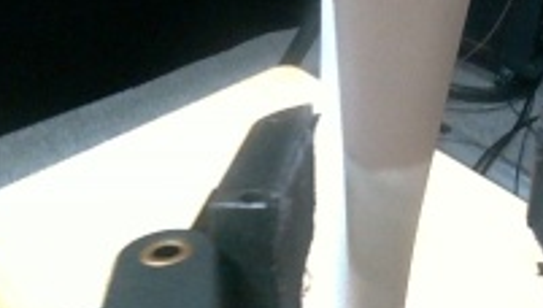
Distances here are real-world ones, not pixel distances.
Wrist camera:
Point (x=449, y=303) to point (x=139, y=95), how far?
About 1.44m

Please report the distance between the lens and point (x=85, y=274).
About 0.48m

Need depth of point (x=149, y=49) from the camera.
About 1.66m

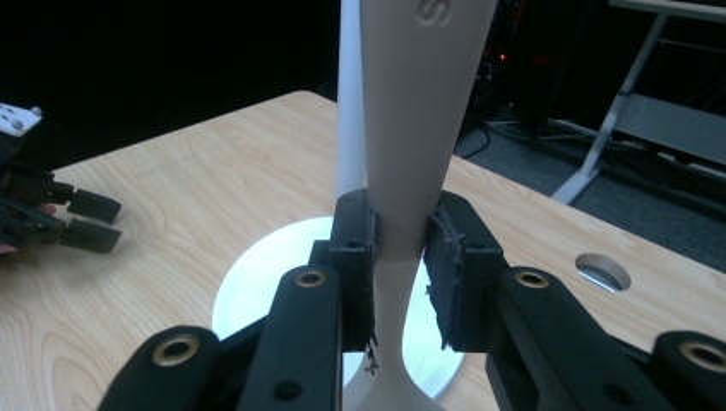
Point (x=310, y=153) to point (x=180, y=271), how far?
About 0.24m

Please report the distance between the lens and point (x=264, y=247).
About 0.36m

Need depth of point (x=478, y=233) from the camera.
About 0.08m

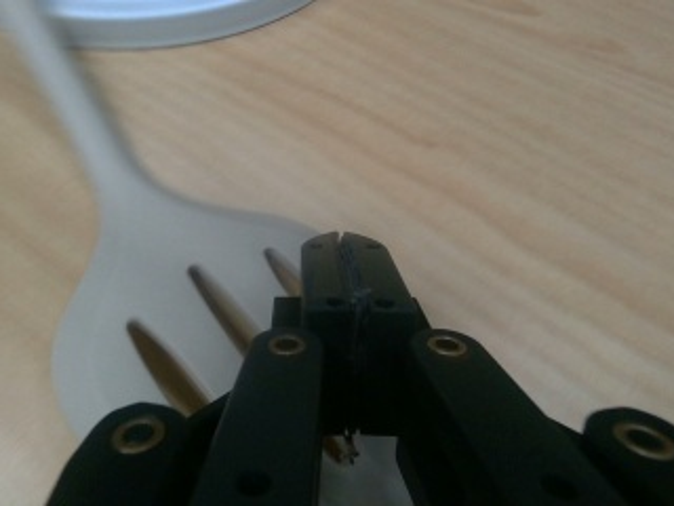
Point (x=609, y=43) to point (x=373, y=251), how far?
About 0.17m

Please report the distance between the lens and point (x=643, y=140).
About 0.18m

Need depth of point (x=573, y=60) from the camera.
About 0.19m

